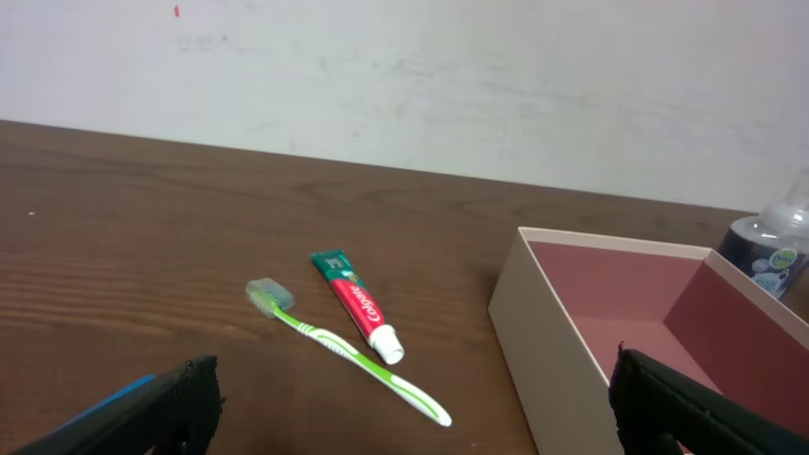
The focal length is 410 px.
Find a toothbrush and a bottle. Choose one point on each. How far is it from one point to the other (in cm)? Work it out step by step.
Toothbrush: pixel (271, 297), depth: about 32.7 cm
Bottle: pixel (765, 244), depth: about 39.4 cm
Offset in the image plane: about 45.8 cm
Depth offset = 39.4 - 32.7 = 6.7 cm
Total distance = sqrt(offset in the image plane^2 + depth offset^2) = sqrt(45.8^2 + 6.7^2) = 46.3 cm
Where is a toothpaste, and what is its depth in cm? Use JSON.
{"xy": [333, 264], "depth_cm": 37.7}
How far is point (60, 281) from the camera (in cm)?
31.9
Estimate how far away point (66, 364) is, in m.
0.26
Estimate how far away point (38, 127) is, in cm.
53.4
